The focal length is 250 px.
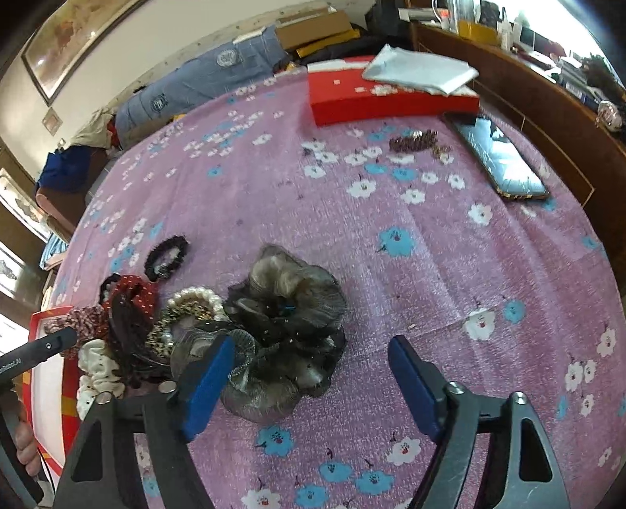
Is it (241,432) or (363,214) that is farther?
(363,214)

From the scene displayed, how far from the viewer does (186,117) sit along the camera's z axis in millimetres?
456

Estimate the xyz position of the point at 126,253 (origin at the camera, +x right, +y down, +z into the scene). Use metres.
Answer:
(-0.250, -0.006, 0.259)

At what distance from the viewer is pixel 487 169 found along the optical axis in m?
0.19

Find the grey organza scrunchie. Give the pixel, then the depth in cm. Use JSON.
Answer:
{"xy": [286, 315], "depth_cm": 12.7}

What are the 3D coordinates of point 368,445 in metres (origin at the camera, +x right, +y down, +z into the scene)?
(0.034, 0.113, 0.110)

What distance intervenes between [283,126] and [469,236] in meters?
0.28

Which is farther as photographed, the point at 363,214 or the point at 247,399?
the point at 363,214

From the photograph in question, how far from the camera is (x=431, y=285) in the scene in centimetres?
15.4

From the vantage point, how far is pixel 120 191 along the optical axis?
38.0 cm

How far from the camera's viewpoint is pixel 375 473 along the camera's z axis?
0.10m

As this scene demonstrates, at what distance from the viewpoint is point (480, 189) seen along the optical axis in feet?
0.61

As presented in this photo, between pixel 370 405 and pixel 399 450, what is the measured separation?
0.04 meters

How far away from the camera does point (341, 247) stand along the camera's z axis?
0.19 meters

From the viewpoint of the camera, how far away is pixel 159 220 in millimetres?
272

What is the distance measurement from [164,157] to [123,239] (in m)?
0.20

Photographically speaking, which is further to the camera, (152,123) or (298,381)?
(152,123)

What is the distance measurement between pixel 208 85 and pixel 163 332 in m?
1.57
